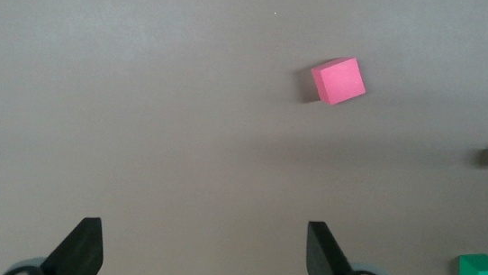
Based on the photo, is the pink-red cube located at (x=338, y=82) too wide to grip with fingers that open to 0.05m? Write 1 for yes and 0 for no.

1

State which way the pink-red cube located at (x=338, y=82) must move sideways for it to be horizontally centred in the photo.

Left.

